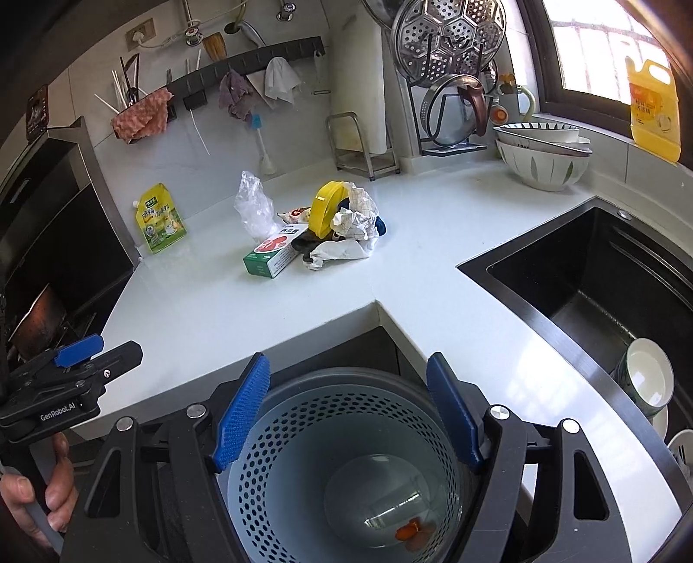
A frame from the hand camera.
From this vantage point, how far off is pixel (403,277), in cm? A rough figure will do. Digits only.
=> 28
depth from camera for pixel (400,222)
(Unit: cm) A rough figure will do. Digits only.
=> 38
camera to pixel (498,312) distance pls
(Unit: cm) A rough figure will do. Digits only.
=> 21
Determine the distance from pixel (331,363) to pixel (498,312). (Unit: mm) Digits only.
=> 184
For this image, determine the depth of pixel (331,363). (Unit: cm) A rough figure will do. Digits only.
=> 29
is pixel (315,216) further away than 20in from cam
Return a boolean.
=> false
